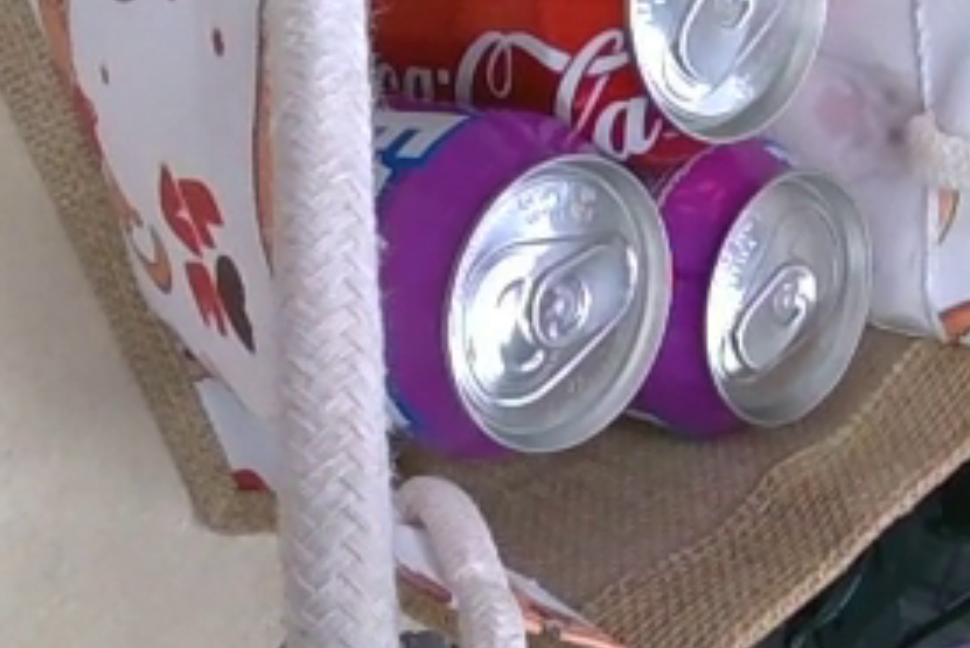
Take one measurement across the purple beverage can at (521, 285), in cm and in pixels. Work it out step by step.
True size ≈ 6.0 cm
Edge pixels: (521, 113), (521, 450)
Size in the image = 450 - 113 = 337 px
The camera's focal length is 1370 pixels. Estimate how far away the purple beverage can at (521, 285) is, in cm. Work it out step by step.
Depth = focal length × true size / size in the image = 1370 × 6.0 / 337 = 24.4 cm
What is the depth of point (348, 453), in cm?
10.8
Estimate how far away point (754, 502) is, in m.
0.273
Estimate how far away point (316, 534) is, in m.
0.107
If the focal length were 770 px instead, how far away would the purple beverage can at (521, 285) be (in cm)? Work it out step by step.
Depth = focal length × true size / size in the image = 770 × 6.0 / 337 = 13.7 cm
